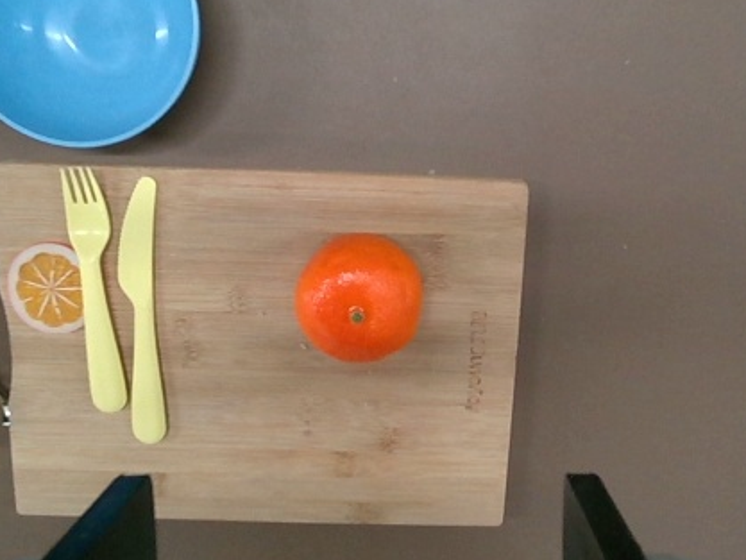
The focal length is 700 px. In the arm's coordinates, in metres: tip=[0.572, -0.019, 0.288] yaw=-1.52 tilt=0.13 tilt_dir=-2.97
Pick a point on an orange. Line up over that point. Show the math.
Orange: pixel (360, 283)
Spot straight below the gripper: (380, 245)
Error right in the image ≈ -0.011 m
Error up in the image ≈ -0.016 m
Image right, in the arm's axes = (cos(yaw), sin(yaw)) = (cos(-1.52), sin(-1.52)) = (0.051, -0.999)
Image up, in the arm's axes = (-sin(yaw), cos(yaw)) = (0.999, 0.051)
Move = error right × image right + error up × image up = -0.011 × (0.051, -0.999) + (-0.016) × (0.999, 0.051) = (-0.017, 0.010) m
New position = tip + move = (0.572, -0.019) + (-0.017, 0.010) = (0.555, -0.009) m
Length of the move = √((-0.017)² + 0.010²) = 0.01972 m
Lined up to begin with (within 0.02 m)? 0.01972 < 0.02, so yes
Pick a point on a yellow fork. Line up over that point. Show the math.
Yellow fork: pixel (86, 212)
Spot straight below the gripper: (380, 245)
Error right in the image ≈ -0.179 m
Error up in the image ≈ 0.017 m
Image right, in the arm's axes = (cos(yaw), sin(yaw)) = (cos(-1.52), sin(-1.52)) = (0.051, -0.999)
Image up, in the arm's axes = (-sin(yaw), cos(yaw)) = (0.999, 0.051)
Move = error right × image right + error up × image up = -0.179 × (0.051, -0.999) + 0.017 × (0.999, 0.051) = (0.008, 0.180) m
New position = tip + move = (0.572, -0.019) + (0.008, 0.180) = (0.580, 0.161) m
Length of the move = √(0.008² + 0.180²) = 0.180 m
Lined up to begin with (within 0.02 m)? 0.180 ≥ 0.02, so no
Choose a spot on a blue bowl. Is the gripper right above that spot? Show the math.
Blue bowl: pixel (70, 15)
Spot straight below the gripper: (380, 245)
Error right in the image ≈ -0.180 m
Error up in the image ≈ 0.133 m
Image right, in the arm's axes = (cos(yaw), sin(yaw)) = (cos(-1.52), sin(-1.52)) = (0.051, -0.999)
Image up, in the arm's axes = (-sin(yaw), cos(yaw)) = (0.999, 0.051)
Move = error right × image right + error up × image up = -0.180 × (0.051, -0.999) + 0.133 × (0.999, 0.051) = (0.124, 0.187) m
New position = tip + move = (0.572, -0.019) + (0.124, 0.187) = (0.696, 0.168) m
Length of the move = √(0.124² + 0.187²) = 0.224 m
Lined up (within 0.02 m)? 0.224 ≥ 0.02, so no
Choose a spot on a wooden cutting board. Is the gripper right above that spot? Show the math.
Wooden cutting board: pixel (285, 433)
Spot straight below the gripper: (380, 245)
Error right in the image ≈ -0.067 m
Error up in the image ≈ -0.135 m
Image right, in the arm's axes = (cos(yaw), sin(yaw)) = (cos(-1.52), sin(-1.52)) = (0.051, -0.999)
Image up, in the arm's axes = (-sin(yaw), cos(yaw)) = (0.999, 0.051)
Move = error right × image right + error up × image up = -0.067 × (0.051, -0.999) + (-0.135) × (0.999, 0.051) = (-0.138, 0.060) m
New position = tip + move = (0.572, -0.019) + (-0.138, 0.060) = (0.434, 0.041) m
Length of the move = √((-0.138)² + 0.060²) = 0.150 m
Lined up (within 0.02 m)? 0.150 ≥ 0.02, so no
